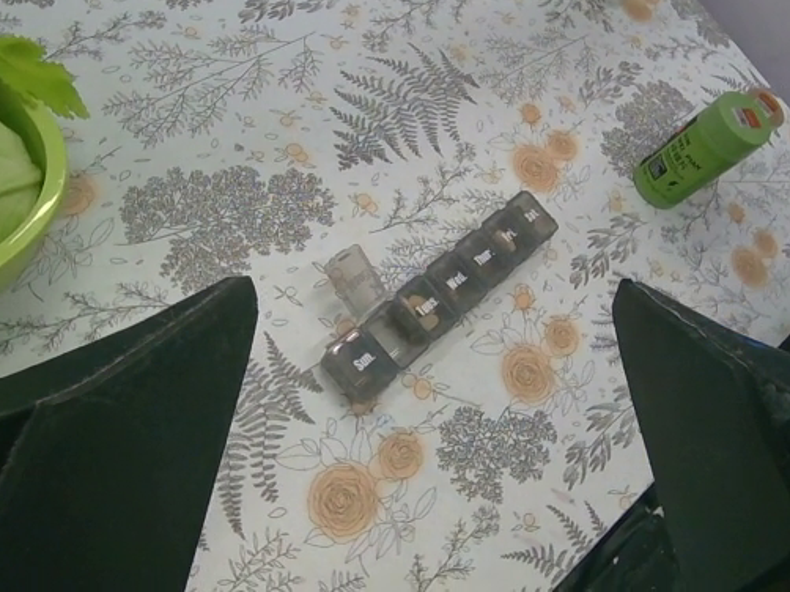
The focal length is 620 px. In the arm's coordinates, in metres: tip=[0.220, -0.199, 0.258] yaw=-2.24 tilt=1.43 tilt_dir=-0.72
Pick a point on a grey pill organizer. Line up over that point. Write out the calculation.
Grey pill organizer: pixel (398, 328)
Where the gripper would land: (272, 459)
Gap right in the image ~ 0.060 m
Gap up in the image ~ 0.077 m
Image right, in the arm's axes = (cos(yaw), sin(yaw)) = (cos(-2.24), sin(-2.24)) = (-0.620, -0.784)
Image up, in the arm's axes = (-sin(yaw), cos(yaw)) = (0.784, -0.620)
Move = gap right * image right + gap up * image up = 0.060 * (-0.620, -0.784) + 0.077 * (0.784, -0.620) = (0.023, -0.095) m
Target = tip + move = (0.220, -0.199) + (0.023, -0.095) = (0.243, -0.294) m
Length of the move = sqrt(0.023**2 + (-0.095)**2) = 0.098 m
Lined up to begin with (within 0.02 m)? 0.098 >= 0.02, so no
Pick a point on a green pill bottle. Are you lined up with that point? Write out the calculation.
Green pill bottle: pixel (738, 123)
Where the gripper would land: (272, 459)
Gap right in the image ~ 0.287 m
Gap up in the image ~ 0.240 m
Image right, in the arm's axes = (cos(yaw), sin(yaw)) = (cos(-2.24), sin(-2.24)) = (-0.620, -0.784)
Image up, in the arm's axes = (-sin(yaw), cos(yaw)) = (0.784, -0.620)
Move = gap right * image right + gap up * image up = 0.287 * (-0.620, -0.784) + 0.240 * (0.784, -0.620) = (0.010, -0.374) m
Target = tip + move = (0.220, -0.199) + (0.010, -0.374) = (0.230, -0.573) m
Length of the move = sqrt(0.010**2 + (-0.374)**2) = 0.374 m
Lined up (within 0.02 m)? 0.374 >= 0.02, so no
